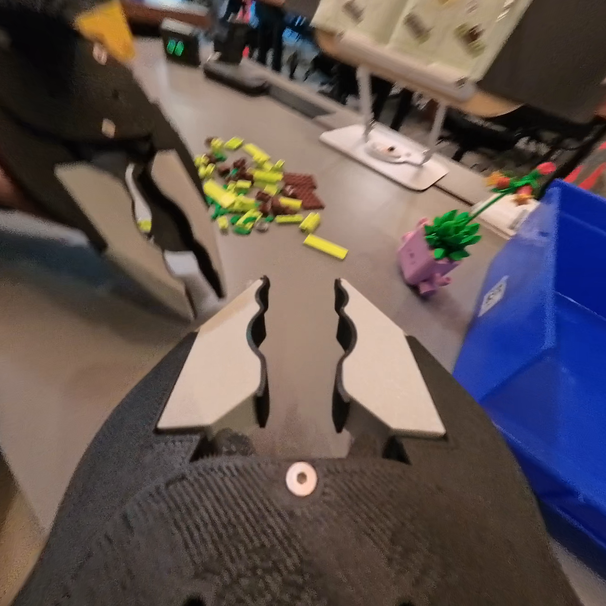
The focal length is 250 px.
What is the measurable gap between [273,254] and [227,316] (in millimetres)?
172

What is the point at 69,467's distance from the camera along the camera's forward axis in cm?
13.3

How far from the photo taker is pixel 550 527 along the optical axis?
0.161 m

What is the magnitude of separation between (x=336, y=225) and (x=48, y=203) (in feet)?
0.864

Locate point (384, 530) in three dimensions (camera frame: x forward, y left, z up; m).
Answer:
(0.043, -0.014, -0.039)

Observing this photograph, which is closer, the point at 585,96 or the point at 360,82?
the point at 585,96

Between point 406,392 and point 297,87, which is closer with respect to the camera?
point 406,392

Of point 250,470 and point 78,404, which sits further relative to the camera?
point 78,404

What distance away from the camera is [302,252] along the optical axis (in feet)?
0.904

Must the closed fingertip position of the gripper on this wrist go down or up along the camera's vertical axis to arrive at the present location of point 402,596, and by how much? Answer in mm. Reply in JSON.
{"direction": "down", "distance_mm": 57}

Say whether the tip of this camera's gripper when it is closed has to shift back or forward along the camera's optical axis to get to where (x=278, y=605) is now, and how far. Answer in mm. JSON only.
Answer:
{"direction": "back", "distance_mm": 116}

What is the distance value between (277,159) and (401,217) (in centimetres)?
21.1

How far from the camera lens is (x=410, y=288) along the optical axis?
0.275 meters

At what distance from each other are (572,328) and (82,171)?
1.475 ft

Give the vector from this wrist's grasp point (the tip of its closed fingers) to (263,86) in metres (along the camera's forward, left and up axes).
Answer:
(0.418, 0.088, 0.471)

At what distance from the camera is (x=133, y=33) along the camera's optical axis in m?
0.680

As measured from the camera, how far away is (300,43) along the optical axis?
10.861 feet

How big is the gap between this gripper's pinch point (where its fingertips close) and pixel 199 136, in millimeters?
377

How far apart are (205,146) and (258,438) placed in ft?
1.320

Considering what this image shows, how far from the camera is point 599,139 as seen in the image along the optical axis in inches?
50.52

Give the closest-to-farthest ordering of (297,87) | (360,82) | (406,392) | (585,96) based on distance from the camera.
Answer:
(406,392) < (585,96) < (360,82) < (297,87)

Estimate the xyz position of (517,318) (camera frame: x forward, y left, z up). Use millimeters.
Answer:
(158, -134, -10)

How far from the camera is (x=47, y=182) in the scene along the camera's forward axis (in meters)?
0.118

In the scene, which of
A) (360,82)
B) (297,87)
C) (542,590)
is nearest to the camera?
(542,590)

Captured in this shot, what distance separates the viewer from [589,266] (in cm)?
29.0

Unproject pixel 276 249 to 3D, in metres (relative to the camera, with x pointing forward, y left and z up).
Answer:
(0.270, 0.029, 0.057)

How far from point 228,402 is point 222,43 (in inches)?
36.04
